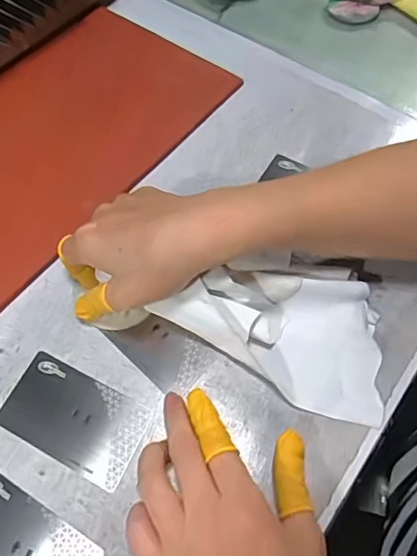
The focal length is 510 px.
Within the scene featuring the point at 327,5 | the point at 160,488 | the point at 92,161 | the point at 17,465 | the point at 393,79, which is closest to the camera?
the point at 160,488

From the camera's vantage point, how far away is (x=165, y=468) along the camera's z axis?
286 millimetres

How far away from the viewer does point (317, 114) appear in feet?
1.428

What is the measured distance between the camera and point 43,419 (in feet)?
1.074

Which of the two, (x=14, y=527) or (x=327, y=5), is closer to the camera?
(x=14, y=527)

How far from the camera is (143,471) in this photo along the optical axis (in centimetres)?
28.7

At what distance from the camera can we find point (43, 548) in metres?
0.298

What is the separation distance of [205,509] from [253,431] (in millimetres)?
70

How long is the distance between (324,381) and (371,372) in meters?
0.030

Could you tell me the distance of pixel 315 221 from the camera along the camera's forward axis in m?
0.293

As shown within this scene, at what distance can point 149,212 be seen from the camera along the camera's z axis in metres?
0.301

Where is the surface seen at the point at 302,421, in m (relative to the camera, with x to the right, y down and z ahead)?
(0.057, 0.085, 0.327)

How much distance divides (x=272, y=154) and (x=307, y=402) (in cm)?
19.9

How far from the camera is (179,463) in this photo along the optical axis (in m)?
0.284

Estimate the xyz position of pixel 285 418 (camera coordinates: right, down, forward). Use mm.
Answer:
(46, 84, 328)

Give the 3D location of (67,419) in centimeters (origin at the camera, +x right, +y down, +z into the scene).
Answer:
(-8.8, 8.6, 32.8)

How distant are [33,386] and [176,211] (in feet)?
0.489

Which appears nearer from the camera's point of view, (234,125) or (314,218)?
(314,218)

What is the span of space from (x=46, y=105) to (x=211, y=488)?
343 mm

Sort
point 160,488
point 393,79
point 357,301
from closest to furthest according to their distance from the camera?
1. point 160,488
2. point 357,301
3. point 393,79

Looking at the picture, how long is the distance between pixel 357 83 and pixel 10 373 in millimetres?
374

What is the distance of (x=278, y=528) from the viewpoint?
0.268 meters
